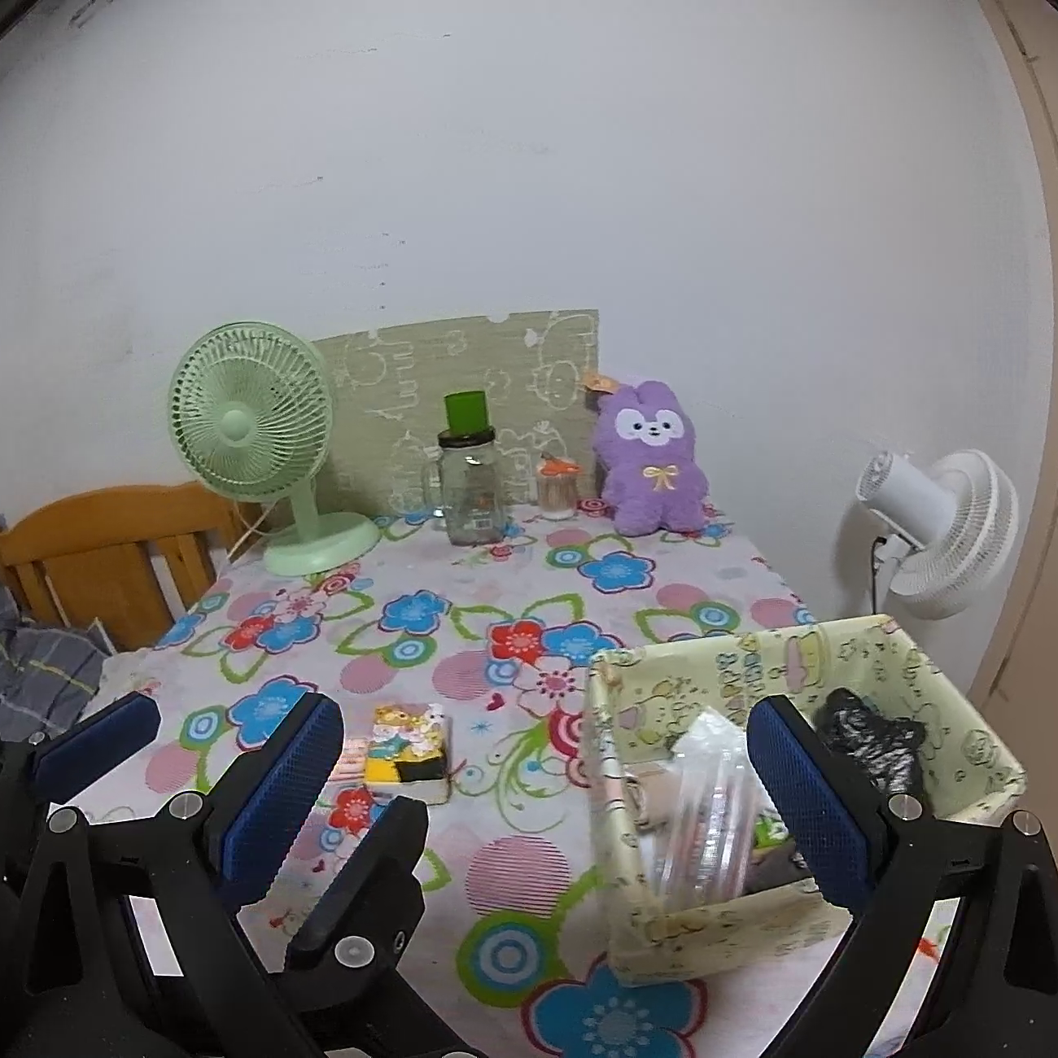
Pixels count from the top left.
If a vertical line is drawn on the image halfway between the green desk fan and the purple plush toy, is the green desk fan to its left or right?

Left.

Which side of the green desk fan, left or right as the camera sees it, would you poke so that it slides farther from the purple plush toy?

Right.

